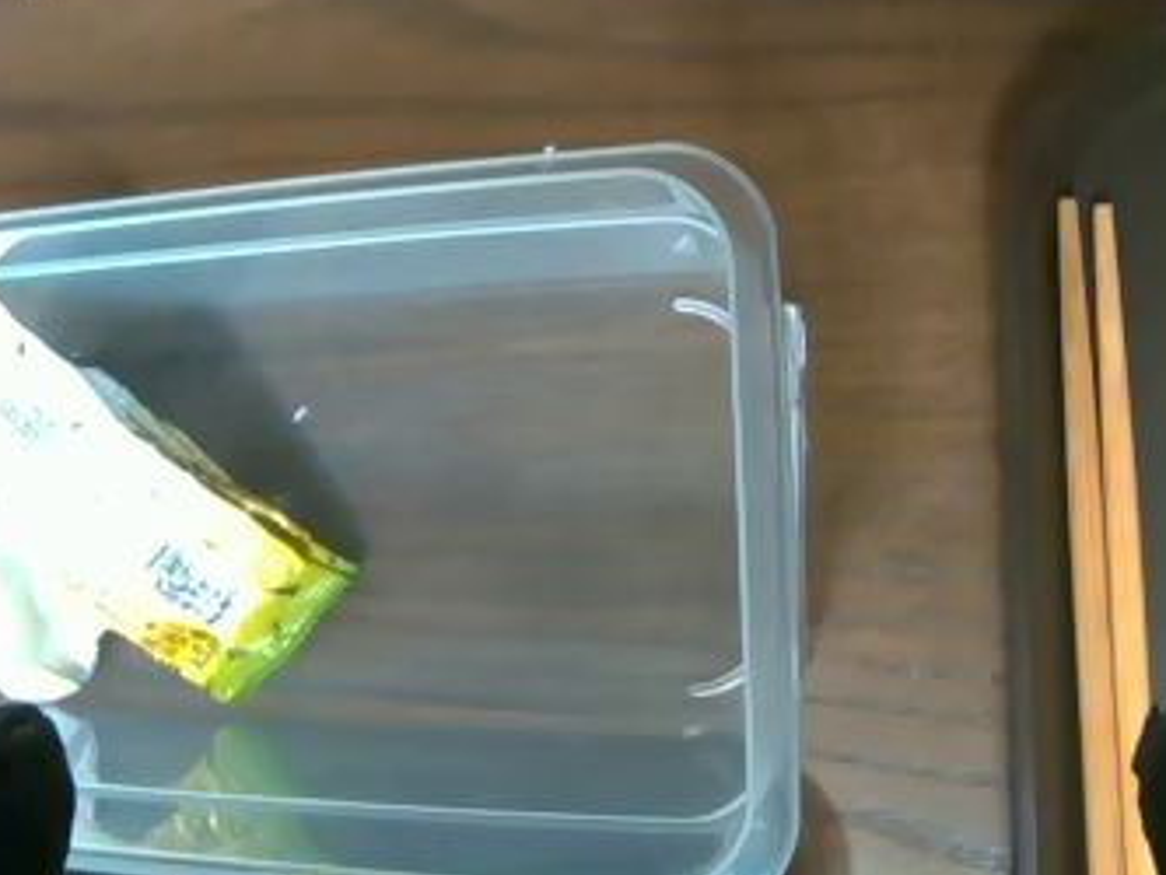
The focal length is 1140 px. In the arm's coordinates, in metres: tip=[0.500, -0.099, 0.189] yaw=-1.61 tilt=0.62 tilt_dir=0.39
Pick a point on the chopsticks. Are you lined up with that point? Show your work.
Chopsticks: pixel (1097, 568)
Where the gripper would land if it went straight down: (766, 619)
Gap right in the image ≈ 0.062 m
Gap up in the image ≈ 0.002 m
Image right, in the arm's axes = (cos(yaw), sin(yaw)) = (cos(-1.61), sin(-1.61)) = (-0.039, -0.999)
Image up, in the arm's axes = (-sin(yaw), cos(yaw)) = (0.999, -0.039)
Move = gap right * image right + gap up * image up = 0.062 * (-0.039, -0.999) + 0.002 * (0.999, -0.039) = (0.000, -0.062) m
Goal = tip + move = (0.500, -0.099) + (0.000, -0.062) = (0.500, -0.161) m
Length of the move = sqrt(0.000^2 + (-0.062)^2) = 0.062 m
Lined up (within 0.02 m)? 0.062 >= 0.02, so no
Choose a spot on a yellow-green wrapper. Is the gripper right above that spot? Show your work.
Yellow-green wrapper: pixel (127, 516)
Where the gripper would land if it went straight down: (766, 619)
Gap right in the image ≈ -0.175 m
Gap up in the image ≈ 0.011 m
Image right, in the arm's axes = (cos(yaw), sin(yaw)) = (cos(-1.61), sin(-1.61)) = (-0.039, -0.999)
Image up, in the arm's axes = (-sin(yaw), cos(yaw)) = (0.999, -0.039)
Move = gap right * image right + gap up * image up = -0.175 * (-0.039, -0.999) + 0.011 * (0.999, -0.039) = (0.018, 0.174) m
Goal = tip + move = (0.500, -0.099) + (0.018, 0.174) = (0.518, 0.075) m
Length of the move = sqrt(0.018^2 + 0.174^2) = 0.175 m
Lined up (within 0.02 m)? 0.175 >= 0.02, so no
